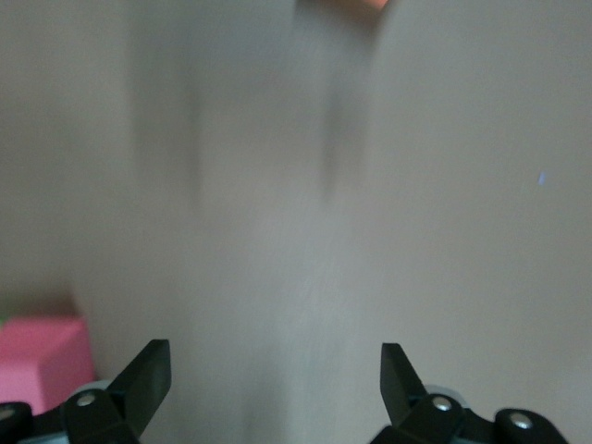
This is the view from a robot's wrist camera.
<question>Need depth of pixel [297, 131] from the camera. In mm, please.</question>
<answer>The camera is 256 millimeters from pixel [297, 131].</answer>
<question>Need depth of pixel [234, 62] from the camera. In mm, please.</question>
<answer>The camera is 244 millimeters from pixel [234, 62].</answer>
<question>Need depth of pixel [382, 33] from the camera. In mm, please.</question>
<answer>The camera is 243 millimeters from pixel [382, 33].</answer>
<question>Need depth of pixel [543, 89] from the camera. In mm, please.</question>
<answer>The camera is 255 millimeters from pixel [543, 89].</answer>
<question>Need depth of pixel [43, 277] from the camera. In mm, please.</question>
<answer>The camera is 275 millimeters from pixel [43, 277].</answer>
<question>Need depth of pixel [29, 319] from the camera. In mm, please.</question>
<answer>The camera is 283 millimeters from pixel [29, 319].</answer>
